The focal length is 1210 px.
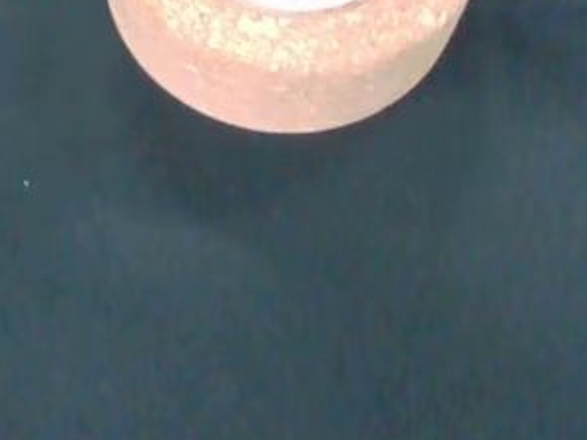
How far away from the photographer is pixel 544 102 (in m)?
0.262

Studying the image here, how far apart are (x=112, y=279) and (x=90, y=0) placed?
0.063 m

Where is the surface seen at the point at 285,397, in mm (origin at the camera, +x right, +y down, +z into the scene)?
(-2, 34, 236)

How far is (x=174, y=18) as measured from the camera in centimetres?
22.8

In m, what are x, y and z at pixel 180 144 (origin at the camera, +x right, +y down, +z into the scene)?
(-0.024, -0.016, 0.251)

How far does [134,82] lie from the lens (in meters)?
0.255

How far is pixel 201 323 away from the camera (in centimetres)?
23.9

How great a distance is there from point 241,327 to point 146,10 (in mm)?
65

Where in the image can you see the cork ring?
[285,48]

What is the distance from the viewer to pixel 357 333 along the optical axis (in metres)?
0.242

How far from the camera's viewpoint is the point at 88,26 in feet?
0.845

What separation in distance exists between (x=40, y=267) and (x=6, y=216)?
0.013 m

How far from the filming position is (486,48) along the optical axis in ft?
0.870

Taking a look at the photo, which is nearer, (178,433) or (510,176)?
(178,433)

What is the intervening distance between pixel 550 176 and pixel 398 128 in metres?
0.033

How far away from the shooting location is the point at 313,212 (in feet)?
0.817
